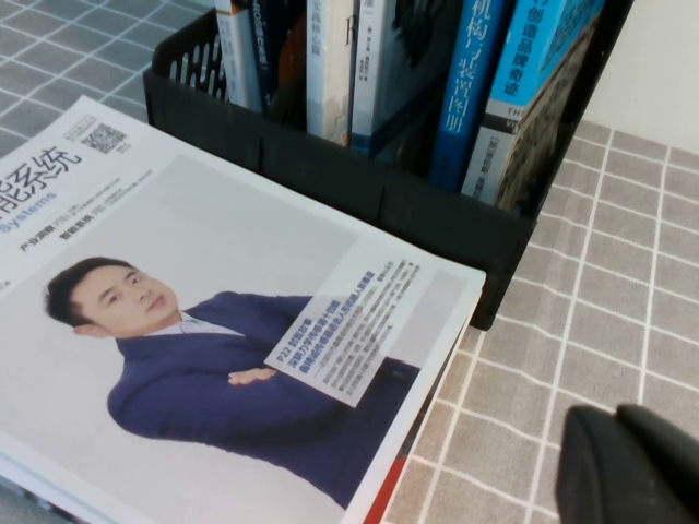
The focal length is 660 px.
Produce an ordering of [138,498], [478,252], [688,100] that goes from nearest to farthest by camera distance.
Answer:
[138,498]
[478,252]
[688,100]

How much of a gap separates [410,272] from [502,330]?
8.0 centimetres

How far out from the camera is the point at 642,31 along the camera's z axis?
1.732 ft

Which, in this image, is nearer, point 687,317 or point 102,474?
point 102,474

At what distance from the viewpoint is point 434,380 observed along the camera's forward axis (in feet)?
1.07

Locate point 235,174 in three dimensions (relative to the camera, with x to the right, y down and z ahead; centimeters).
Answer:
(-6.9, -6.3, 40.9)

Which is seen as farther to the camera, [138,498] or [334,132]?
[334,132]

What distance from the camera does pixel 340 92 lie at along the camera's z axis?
0.41m

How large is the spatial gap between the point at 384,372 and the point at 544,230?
0.709 ft

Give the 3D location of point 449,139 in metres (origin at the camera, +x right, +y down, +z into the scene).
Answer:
(0.060, -0.081, 0.389)

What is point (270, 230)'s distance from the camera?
0.38 meters

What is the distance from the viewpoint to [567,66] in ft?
1.37

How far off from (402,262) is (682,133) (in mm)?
337

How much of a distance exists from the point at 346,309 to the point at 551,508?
0.14 metres

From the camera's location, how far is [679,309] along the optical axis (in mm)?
445

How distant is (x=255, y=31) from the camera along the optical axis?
43.1 centimetres

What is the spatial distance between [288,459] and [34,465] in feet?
0.34

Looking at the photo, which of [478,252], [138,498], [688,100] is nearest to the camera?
[138,498]

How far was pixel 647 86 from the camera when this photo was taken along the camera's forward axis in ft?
1.82

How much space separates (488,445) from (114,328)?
20.2 cm

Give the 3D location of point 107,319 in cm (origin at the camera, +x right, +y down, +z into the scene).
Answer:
(-11.8, 2.1, 32.9)

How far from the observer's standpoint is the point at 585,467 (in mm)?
101

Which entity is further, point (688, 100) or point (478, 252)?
point (688, 100)
